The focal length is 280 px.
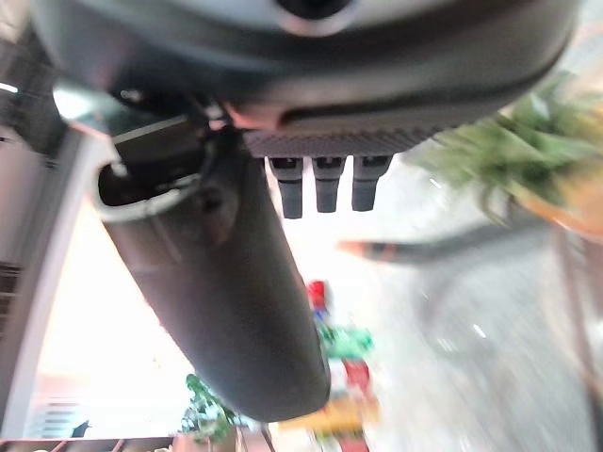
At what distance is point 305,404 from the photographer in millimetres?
114

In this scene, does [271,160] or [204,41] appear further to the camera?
[271,160]

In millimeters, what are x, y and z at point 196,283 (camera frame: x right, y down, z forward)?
(-23, 11, 64)

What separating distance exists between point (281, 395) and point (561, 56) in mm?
118

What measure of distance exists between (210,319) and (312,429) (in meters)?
0.538

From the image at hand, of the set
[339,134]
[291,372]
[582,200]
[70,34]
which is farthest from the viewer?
[582,200]

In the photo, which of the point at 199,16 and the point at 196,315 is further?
the point at 196,315

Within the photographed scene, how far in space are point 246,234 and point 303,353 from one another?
0.055 metres

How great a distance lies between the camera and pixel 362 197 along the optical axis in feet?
0.555

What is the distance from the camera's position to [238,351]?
80 mm

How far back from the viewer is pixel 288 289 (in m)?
0.082

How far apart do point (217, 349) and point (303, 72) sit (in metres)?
0.071

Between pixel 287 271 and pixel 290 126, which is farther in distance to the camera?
pixel 287 271

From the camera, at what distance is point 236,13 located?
1.63 inches

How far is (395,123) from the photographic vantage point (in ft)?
0.193

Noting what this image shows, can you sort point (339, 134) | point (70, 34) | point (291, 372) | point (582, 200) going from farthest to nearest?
point (582, 200), point (291, 372), point (339, 134), point (70, 34)

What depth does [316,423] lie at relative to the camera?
0.492 m

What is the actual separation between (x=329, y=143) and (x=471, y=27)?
3.5cm

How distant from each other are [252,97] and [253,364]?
7.3cm

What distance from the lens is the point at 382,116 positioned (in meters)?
0.056

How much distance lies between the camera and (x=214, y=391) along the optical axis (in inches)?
3.84

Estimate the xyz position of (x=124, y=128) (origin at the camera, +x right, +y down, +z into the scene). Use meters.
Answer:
(-0.031, -0.019, 0.051)

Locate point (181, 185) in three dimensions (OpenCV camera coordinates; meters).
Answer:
(-0.023, -0.009, 0.055)
